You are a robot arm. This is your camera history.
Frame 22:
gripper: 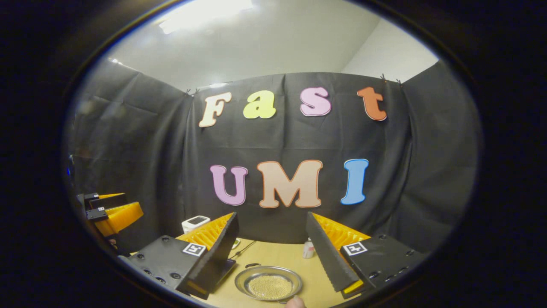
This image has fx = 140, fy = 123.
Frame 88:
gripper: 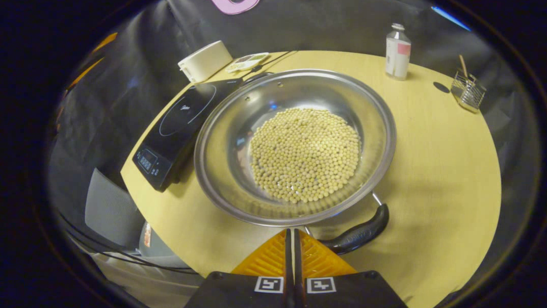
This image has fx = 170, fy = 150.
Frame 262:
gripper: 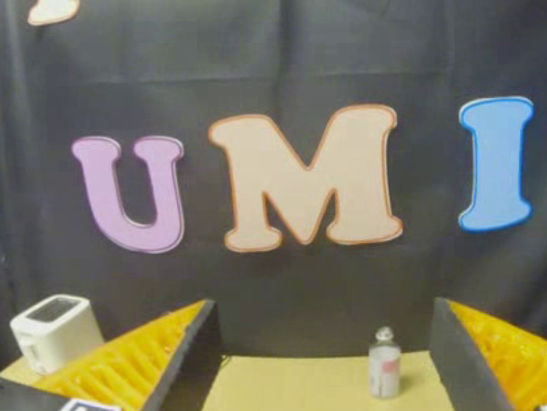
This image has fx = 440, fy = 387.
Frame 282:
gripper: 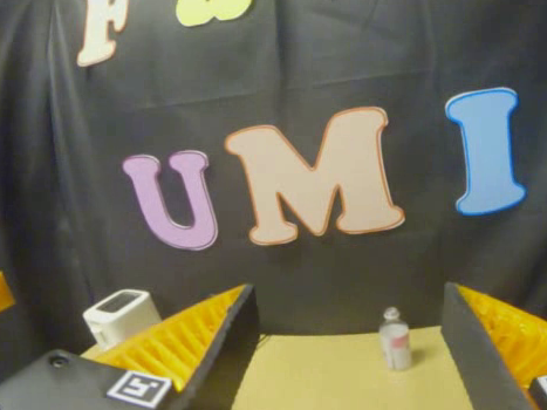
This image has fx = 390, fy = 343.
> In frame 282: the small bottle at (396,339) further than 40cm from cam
yep
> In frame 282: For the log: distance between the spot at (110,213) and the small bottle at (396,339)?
Roughly 86.3cm in a straight line.
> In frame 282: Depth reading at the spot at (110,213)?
Somewhere near 107.4cm.
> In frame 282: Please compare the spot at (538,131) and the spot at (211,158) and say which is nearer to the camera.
Pretty sure it's the spot at (538,131).
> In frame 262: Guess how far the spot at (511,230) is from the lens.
Roughly 81.8cm.
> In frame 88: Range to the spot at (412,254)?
Maybe 11.4cm.
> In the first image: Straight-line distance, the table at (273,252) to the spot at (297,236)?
Just about 19.7cm.
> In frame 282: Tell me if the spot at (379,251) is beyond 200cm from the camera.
nope
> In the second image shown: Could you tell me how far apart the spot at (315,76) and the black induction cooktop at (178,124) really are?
Somewhere around 31.6cm.
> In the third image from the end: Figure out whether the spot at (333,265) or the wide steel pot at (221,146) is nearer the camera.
The closer one is the spot at (333,265).
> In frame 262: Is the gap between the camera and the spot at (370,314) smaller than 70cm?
nope
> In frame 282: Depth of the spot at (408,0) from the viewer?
Close to 66.2cm.
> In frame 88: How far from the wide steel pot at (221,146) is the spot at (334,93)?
It comes to 20.6cm.
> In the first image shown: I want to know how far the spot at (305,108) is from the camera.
Maybe 79.0cm.
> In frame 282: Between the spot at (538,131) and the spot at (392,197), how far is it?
Roughly 36.9cm.
